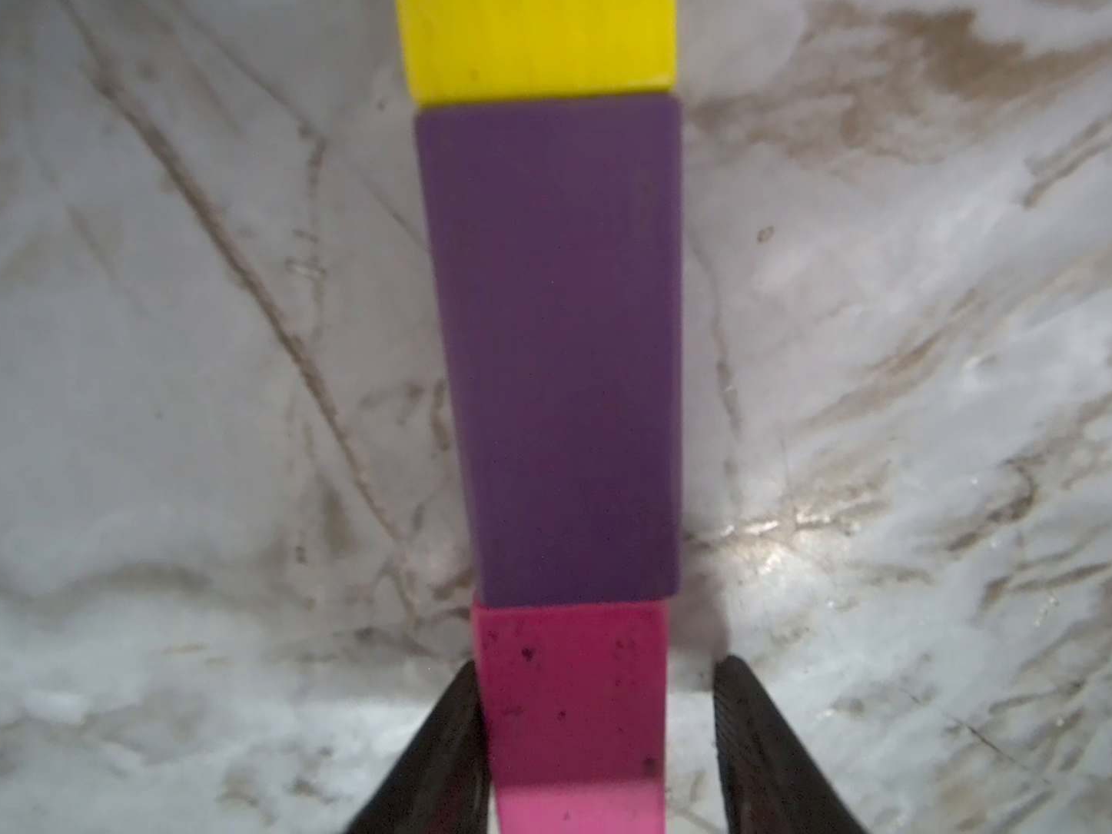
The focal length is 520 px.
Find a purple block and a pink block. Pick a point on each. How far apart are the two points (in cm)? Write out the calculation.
Purple block: at (551, 182), depth ≈ 5.7 cm
Pink block: at (572, 666), depth ≈ 7.6 cm
Gap across the image ≈ 5.9 cm
Depth gap = 7.6 − 5.7 = 1.9 cm
Straight-line distance = √(gap across the image² + depth gap²) = √(5.9² + 1.9²) = 6.2 cm
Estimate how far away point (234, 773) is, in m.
0.10
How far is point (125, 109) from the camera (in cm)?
6.6
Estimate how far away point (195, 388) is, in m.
0.08
